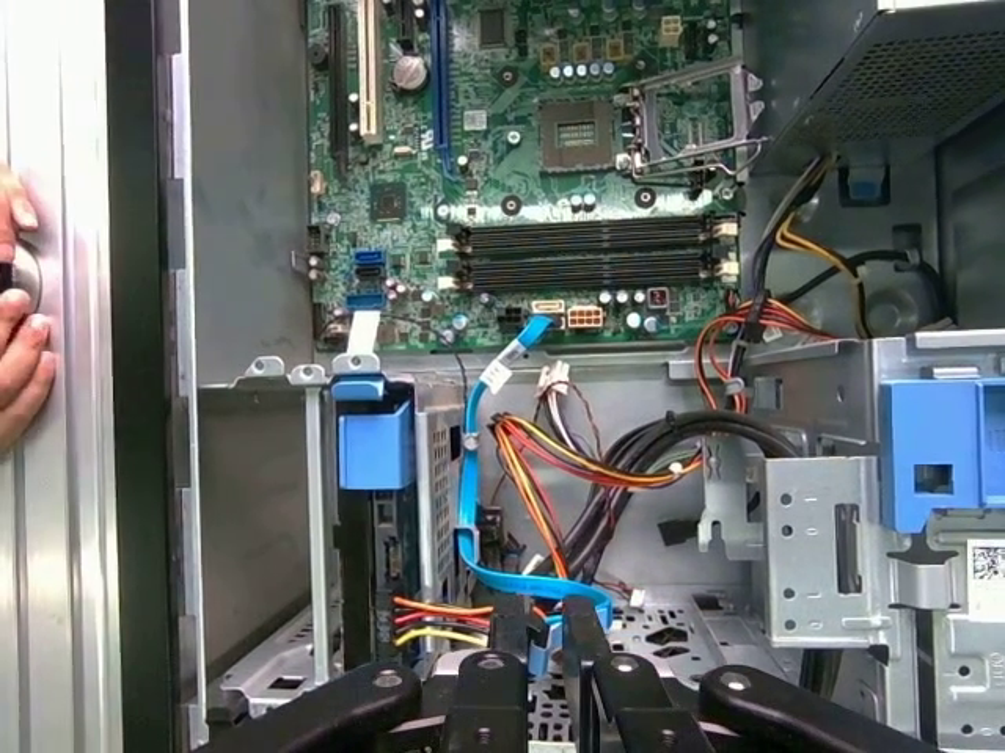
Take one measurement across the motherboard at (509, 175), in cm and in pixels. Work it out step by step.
True size ≈ 24.3 cm
Endpoints: (310, 175), (734, 175)
Size in the image = 734 − 310 = 424 px
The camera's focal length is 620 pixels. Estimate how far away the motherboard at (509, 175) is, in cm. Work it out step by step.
Distance from the camera = focal length × true size ÷ size in the image = 620 × 24.3 ÷ 424 = 35.5 cm
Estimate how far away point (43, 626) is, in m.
0.407
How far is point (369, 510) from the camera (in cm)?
22.3
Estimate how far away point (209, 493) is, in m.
0.261
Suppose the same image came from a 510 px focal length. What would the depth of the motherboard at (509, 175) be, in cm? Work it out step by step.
Distance from the camera = focal length × true size ÷ size in the image = 510 × 24.3 ÷ 424 = 29.2 cm
